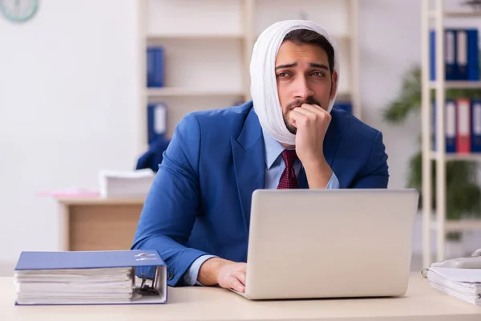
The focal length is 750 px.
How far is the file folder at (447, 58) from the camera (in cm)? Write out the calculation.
Endpoints: (446, 29), (446, 79)
Physical span ≈ 29.9 cm
Span in pixels = 79 - 29 = 50 px
Depth = focal length * physical span / span in pixels = 750 * 29.9 / 50 = 448.5 cm
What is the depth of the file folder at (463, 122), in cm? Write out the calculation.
Endpoints: (463, 98), (463, 153)
Physical span ≈ 32.7 cm
Span in pixels = 153 - 98 = 55 px
Depth = focal length * physical span / span in pixels = 750 * 32.7 / 55 = 445.9 cm
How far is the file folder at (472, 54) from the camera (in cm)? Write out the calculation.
Endpoints: (472, 29), (473, 80)
Physical span ≈ 30.5 cm
Span in pixels = sqrt((473 - 472)^2 + (80 - 29)^2) = 51 px
Depth = focal length * physical span / span in pixels = 750 * 30.5 / 51 = 448.5 cm
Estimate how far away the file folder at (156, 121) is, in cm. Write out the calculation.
Endpoints: (152, 103), (152, 142)
Physical span ≈ 28.8 cm
Span in pixels = 142 - 103 = 39 px
Depth = focal length * physical span / span in pixels = 750 * 28.8 / 39 = 553.8 cm
